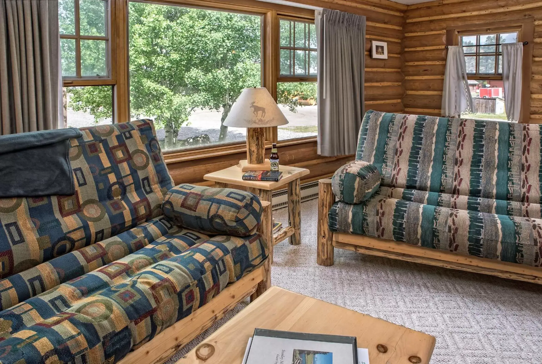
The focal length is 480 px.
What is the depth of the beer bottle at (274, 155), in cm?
319.3
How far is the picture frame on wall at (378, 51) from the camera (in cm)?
551.6
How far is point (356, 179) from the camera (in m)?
2.883
